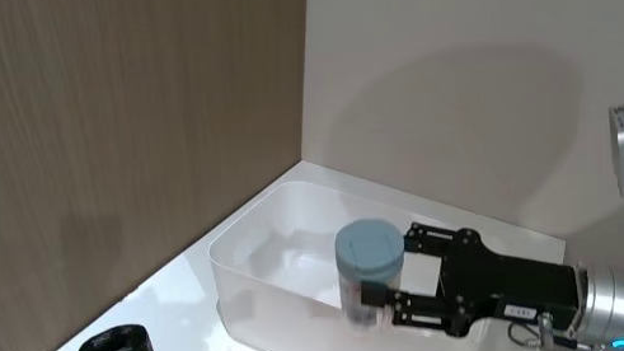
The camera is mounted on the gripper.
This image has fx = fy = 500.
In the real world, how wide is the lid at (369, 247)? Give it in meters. Just about 0.048 m.
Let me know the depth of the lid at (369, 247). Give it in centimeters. It's about 35.9 cm away.
